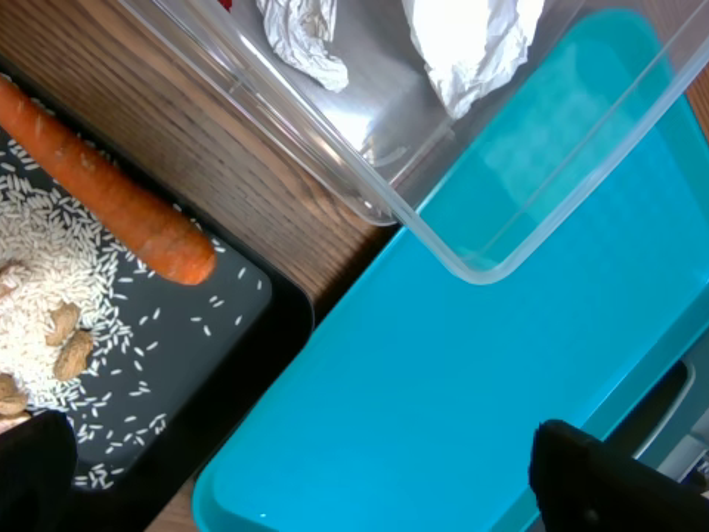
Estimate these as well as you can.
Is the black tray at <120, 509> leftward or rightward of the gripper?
left
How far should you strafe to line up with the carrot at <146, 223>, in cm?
left by 6.9 centimeters
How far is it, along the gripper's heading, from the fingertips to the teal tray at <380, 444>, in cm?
18.1 centimeters
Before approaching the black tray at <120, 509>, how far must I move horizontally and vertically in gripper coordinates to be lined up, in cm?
left by 10.4 centimeters and down by 17.1 centimeters
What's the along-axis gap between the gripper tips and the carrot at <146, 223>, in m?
0.129 meters
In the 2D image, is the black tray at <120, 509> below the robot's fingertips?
yes
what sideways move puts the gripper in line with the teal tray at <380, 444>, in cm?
right by 5.4 centimeters
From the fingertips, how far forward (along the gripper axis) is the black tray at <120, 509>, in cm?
11.2 centimeters
